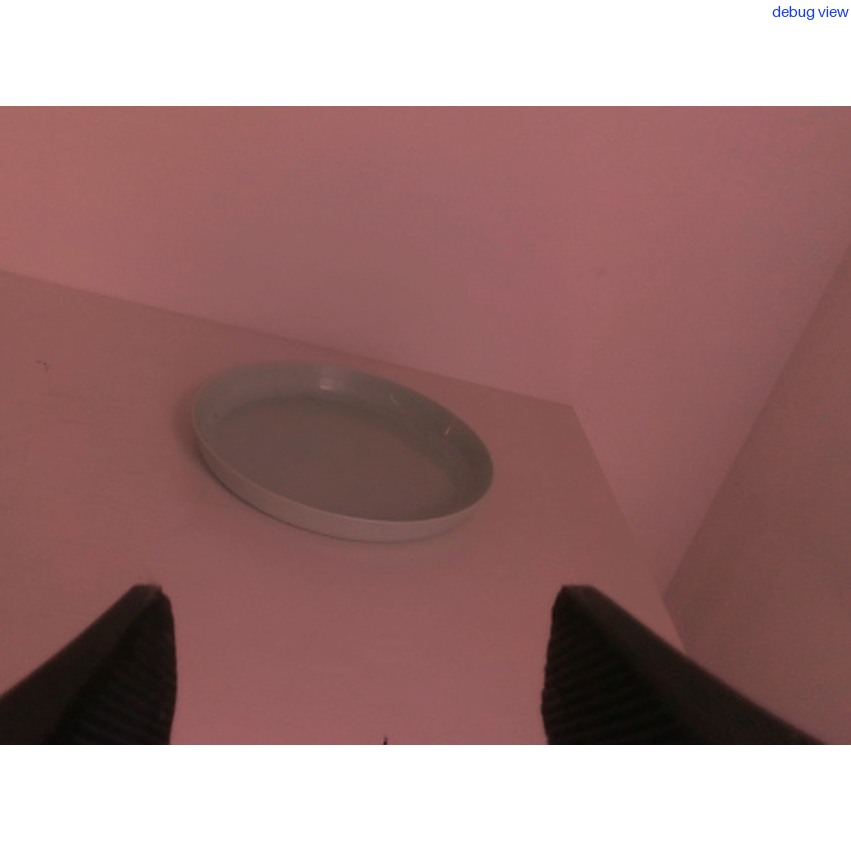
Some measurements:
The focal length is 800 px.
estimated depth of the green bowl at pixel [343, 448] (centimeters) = 51.3
